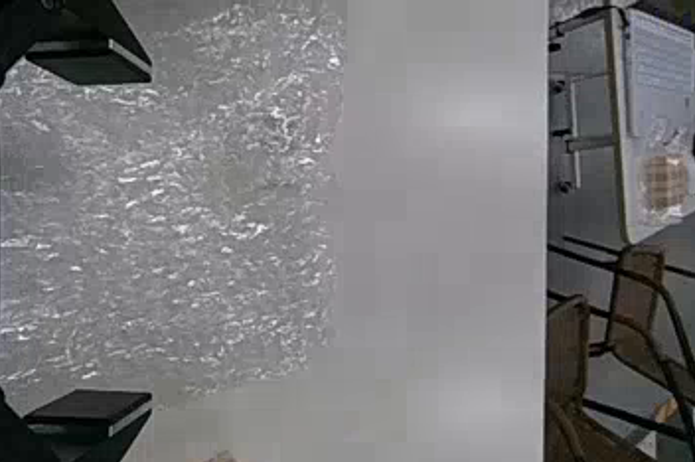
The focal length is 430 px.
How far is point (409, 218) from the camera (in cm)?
32.9
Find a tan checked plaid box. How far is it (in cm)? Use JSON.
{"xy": [666, 170], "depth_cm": 86.2}
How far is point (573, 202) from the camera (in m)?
2.128
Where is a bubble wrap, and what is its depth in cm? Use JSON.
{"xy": [166, 263], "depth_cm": 20.7}
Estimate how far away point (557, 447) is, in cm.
123.5
